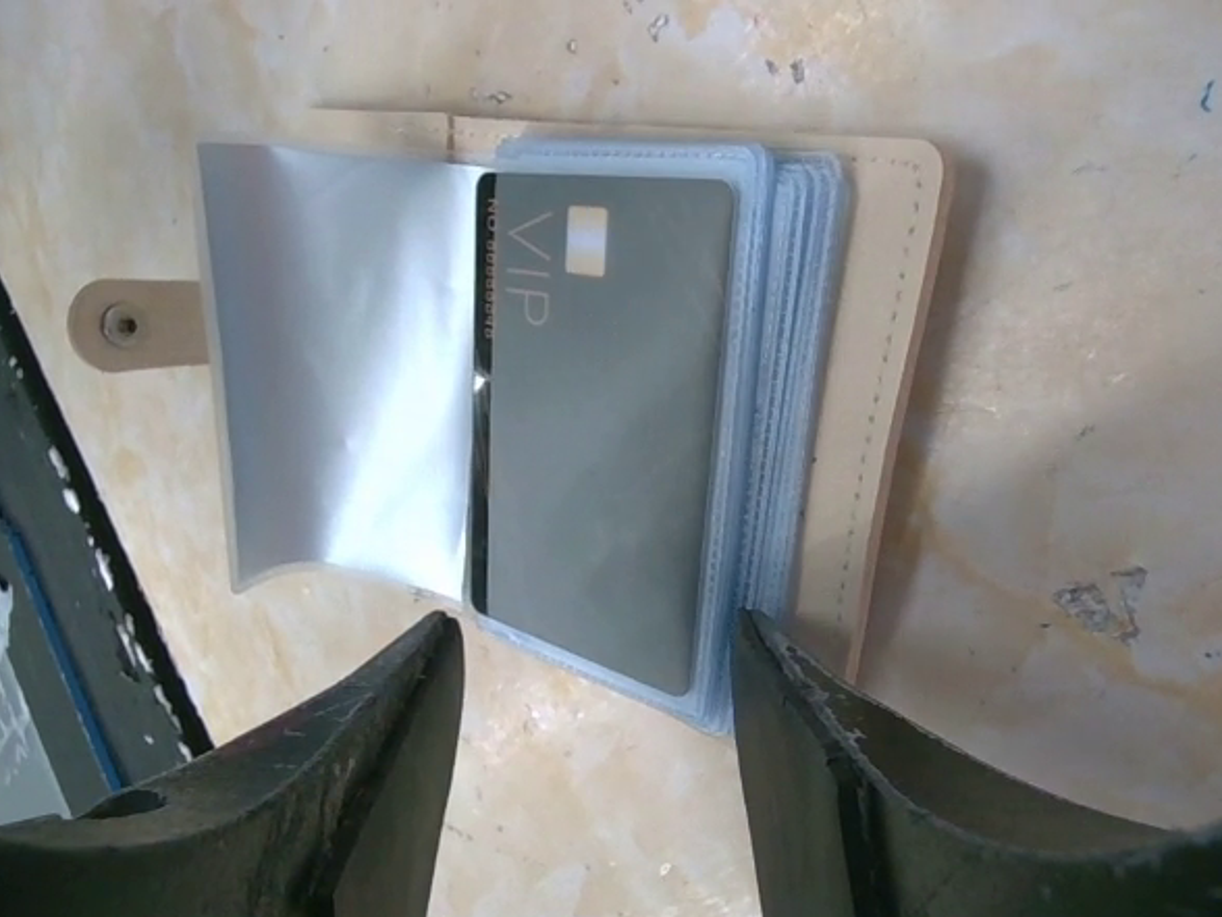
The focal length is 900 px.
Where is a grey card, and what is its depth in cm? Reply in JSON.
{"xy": [603, 260], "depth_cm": 14.7}
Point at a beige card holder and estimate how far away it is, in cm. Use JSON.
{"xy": [896, 186], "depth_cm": 12.4}
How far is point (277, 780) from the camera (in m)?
0.078
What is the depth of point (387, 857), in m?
0.096
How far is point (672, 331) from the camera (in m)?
0.141
